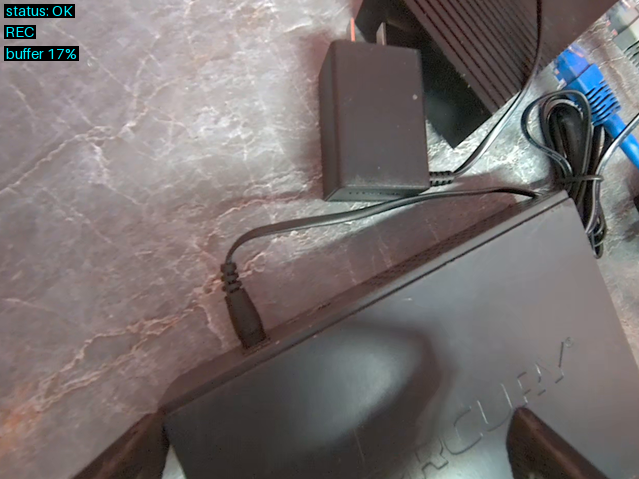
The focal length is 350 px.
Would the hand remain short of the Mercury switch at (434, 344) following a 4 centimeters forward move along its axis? no
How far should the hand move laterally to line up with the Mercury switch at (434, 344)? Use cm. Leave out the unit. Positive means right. 3.3
